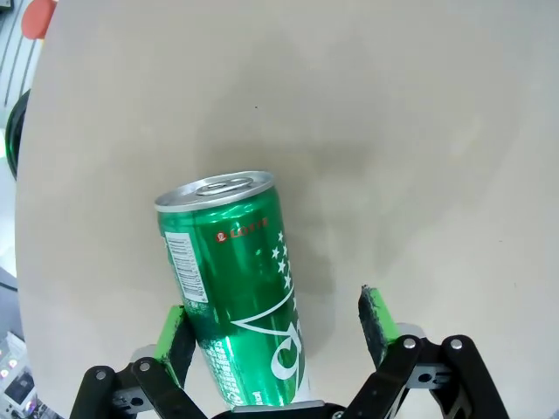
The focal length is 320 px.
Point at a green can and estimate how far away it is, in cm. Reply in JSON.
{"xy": [220, 222], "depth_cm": 11.2}
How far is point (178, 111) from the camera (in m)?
0.161
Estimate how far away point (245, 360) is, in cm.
12.7
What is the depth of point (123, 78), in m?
0.162
